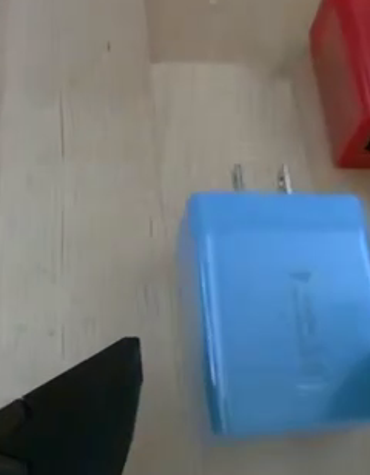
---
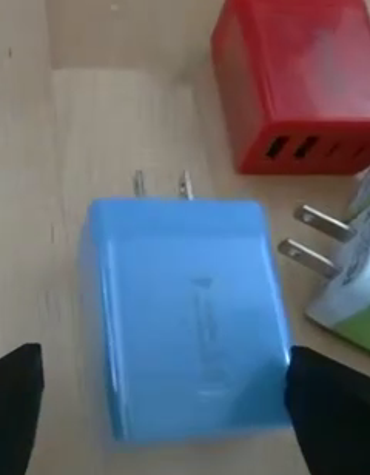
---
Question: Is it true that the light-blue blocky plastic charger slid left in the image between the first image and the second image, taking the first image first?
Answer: yes

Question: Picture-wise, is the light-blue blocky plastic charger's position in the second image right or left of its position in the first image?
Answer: left

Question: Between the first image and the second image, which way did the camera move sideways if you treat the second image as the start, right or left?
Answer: left

